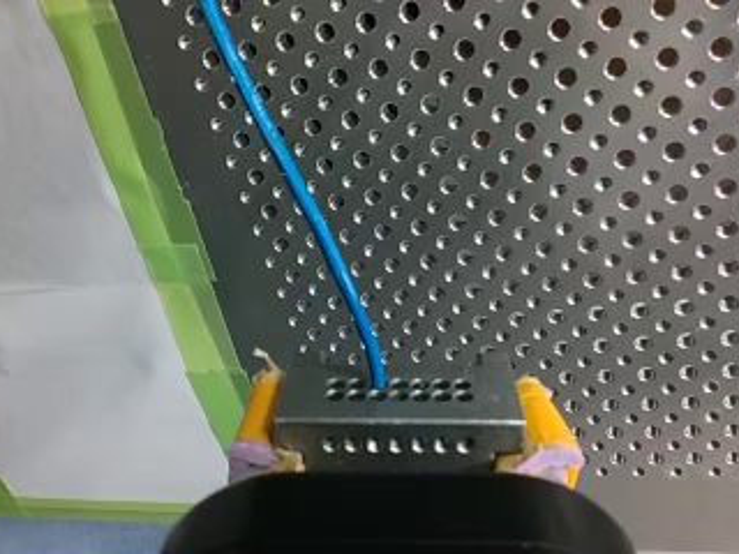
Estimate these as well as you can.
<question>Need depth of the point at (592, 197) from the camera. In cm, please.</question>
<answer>32.0</answer>
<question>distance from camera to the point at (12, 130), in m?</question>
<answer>0.403</answer>
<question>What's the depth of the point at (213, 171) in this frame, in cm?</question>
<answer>37.0</answer>
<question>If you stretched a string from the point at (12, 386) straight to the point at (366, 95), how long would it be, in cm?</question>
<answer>38.4</answer>
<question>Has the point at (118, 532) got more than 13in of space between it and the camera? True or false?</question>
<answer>true</answer>
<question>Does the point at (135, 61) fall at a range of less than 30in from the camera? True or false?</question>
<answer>true</answer>
